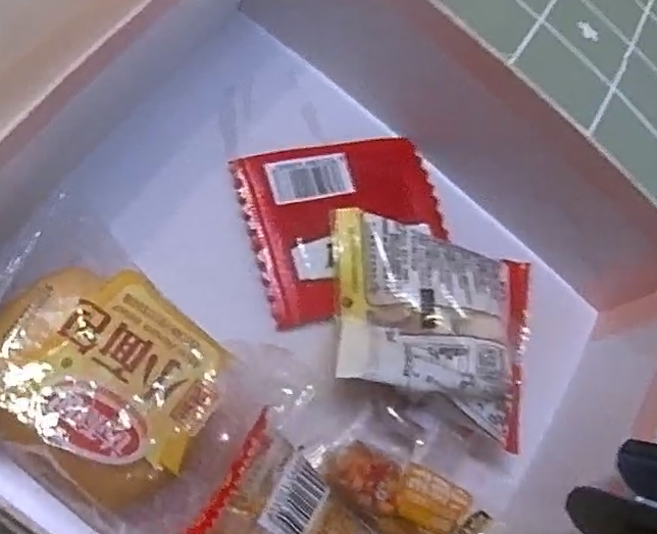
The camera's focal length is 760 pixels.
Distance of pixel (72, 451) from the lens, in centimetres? 17.8 centimetres, roughly.
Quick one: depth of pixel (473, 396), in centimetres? Somewhere near 24.0 centimetres.
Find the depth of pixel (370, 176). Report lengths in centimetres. It's roughly 27.5 centimetres from the lens.
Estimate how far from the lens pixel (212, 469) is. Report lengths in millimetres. I'd estimate 194 millimetres.
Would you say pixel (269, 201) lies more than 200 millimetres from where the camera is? yes
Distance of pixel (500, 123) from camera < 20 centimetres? no
